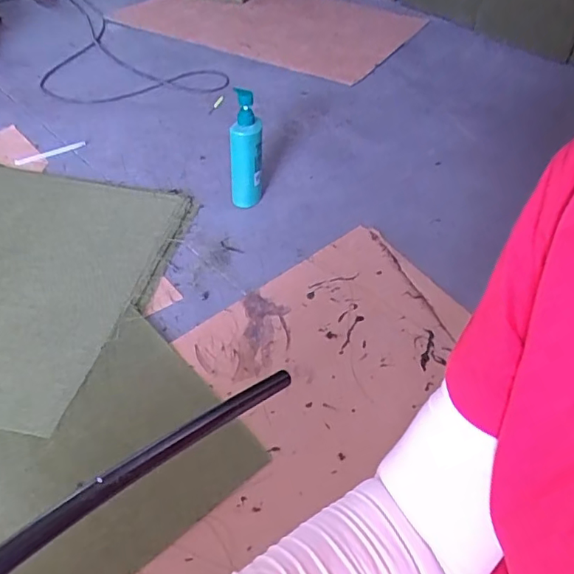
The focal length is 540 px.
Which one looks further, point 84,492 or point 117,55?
point 117,55

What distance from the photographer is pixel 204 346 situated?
3.193 feet

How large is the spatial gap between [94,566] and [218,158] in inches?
39.84

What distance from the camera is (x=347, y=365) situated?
3.159ft

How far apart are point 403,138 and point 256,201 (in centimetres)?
54.8

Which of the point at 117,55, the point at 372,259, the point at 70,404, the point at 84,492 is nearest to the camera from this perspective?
the point at 84,492

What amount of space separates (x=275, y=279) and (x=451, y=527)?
778mm

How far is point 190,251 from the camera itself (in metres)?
1.15

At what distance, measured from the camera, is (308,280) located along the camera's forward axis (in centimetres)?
109.4

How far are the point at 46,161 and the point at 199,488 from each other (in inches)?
37.16

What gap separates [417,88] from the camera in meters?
1.84

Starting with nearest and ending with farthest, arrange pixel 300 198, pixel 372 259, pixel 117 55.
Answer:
pixel 372 259
pixel 300 198
pixel 117 55

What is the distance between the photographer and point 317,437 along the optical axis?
0.86 meters

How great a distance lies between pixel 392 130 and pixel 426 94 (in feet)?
1.00

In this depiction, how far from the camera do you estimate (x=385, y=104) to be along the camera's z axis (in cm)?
175.5

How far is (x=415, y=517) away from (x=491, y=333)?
136 mm

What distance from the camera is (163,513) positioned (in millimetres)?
759

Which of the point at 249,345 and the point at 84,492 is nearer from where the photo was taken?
the point at 84,492

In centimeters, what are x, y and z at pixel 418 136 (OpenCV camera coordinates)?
(38.1, -43.4, 157.1)

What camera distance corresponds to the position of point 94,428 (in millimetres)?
826

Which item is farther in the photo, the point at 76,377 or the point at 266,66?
the point at 266,66

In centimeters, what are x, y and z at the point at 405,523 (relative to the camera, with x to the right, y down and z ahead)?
(7.3, 14.6, 33.5)

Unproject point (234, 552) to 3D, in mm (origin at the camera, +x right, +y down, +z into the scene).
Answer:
(-71, 357, 731)
